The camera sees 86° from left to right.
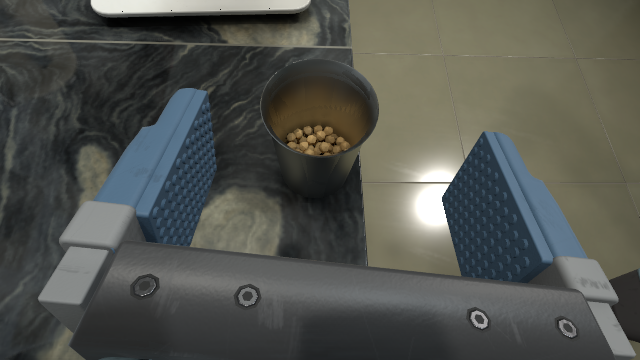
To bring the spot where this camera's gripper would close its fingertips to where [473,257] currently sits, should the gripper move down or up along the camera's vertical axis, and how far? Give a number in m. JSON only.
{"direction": "down", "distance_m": 0.037}

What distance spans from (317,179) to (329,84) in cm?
6.8

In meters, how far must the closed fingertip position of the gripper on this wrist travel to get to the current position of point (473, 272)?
0.063

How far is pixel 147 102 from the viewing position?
0.317 meters

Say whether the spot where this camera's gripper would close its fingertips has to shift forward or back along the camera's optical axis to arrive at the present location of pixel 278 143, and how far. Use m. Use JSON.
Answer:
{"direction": "forward", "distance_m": 0.084}

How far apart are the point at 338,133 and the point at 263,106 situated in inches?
3.57

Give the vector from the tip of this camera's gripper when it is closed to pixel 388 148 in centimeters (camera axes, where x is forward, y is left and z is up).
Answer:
(116.7, -25.2, 10.8)

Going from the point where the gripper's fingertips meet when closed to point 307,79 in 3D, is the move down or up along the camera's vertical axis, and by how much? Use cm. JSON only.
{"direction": "up", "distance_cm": 5.9}

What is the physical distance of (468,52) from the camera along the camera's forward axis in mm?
1511

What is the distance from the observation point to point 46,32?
0.343m

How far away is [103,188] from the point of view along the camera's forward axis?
0.264ft

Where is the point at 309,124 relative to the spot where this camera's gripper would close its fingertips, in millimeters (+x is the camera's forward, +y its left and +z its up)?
(157, 16, 35)

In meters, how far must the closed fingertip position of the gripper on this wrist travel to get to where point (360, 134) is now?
0.122

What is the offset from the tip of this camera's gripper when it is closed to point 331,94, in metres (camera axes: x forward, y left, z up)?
(0.122, -0.001, 0.052)

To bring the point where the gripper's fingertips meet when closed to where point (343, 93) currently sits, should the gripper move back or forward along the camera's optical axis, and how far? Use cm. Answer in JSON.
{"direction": "forward", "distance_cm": 11.5}

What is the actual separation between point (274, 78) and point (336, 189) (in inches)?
4.10

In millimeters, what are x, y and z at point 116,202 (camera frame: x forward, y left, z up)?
(78, 46, -5)

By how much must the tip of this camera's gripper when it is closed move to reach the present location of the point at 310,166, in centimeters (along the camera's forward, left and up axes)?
(8.9, 1.4, -0.2)

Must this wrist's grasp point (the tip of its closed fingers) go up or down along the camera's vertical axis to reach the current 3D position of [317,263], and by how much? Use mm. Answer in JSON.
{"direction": "down", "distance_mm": 28}

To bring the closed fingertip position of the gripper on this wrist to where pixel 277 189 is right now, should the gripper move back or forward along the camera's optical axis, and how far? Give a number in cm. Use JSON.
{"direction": "forward", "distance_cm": 15.9}
